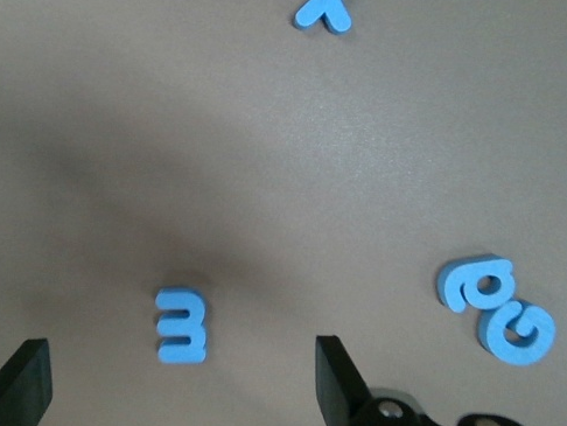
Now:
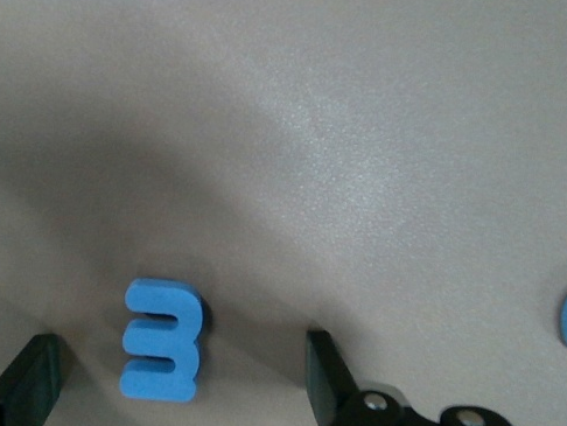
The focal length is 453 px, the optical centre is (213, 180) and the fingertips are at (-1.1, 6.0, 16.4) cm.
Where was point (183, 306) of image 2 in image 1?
[193, 303]
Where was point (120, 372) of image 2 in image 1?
[157, 348]
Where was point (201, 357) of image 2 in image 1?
[207, 333]
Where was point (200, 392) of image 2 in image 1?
[209, 356]
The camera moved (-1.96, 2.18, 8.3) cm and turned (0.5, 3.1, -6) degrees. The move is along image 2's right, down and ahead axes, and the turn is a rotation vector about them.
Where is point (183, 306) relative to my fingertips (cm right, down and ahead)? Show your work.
In image 1: (193, 303)
Lens distortion: small
Corrected for the turn = (193, 303) rotated by (-0.5, -3.1, 6) degrees = (155, 304)
Parallax in x = 155 - 183 = -28 px
Pixels from centre = 155 - 213 = -58 px
Depth = (focal length * move right - pixels from centre * move ahead) / parallax = (453 * (-1.96) - (-58) * 8.3) / (-28) = (-887.88 - (-481.4)) / (-28) = -406.48 / (-28) = 14.5 cm
Right of the camera = (x - centre x) * depth / focal length = (183 - 213) * 14.5 / 453 = -1.0 cm
Down from the camera = (y - centre y) * depth / focal length = (306 - 180) * 14.5 / 453 = 4.0 cm
From the fingertips = (right, down, depth) - fingertips = (-1.0, 4.0, 14.5) - (-1.1, 6.0, 16.4) = (0.1, -2.0, -1.9) cm
Between the fingers? no
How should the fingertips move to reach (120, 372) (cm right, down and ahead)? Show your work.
In image 1: (157, 348)
Lens distortion: small
Corrected for the turn = (157, 348) rotated by (-0.5, -3.1, 6) degrees = (114, 346)
Parallax in y = 346 - 372 = -26 px
Pixels from centre = 346 - 180 = 166 px
Depth = (focal length * move down - pixels from centre * move ahead) / parallax = (453 * 2.18 - 166 * 8.3) / (-26) = (987.54 - 1377.8) / (-26) = -390.26 / (-26) = 15.0 cm
Right of the camera = (x - centre x) * depth / focal length = (120 - 213) * 15.0 / 453 = -3.1 cm
Down from the camera = (y - centre y) * depth / focal length = (372 - 180) * 15.0 / 453 = 6.4 cm
From the fingertips = (right, down, depth) - fingertips = (-3.1, 6.4, 15.0) - (-1.1, 6.0, 16.4) = (-2.0, 0.4, -1.4) cm
Between the fingers? maybe
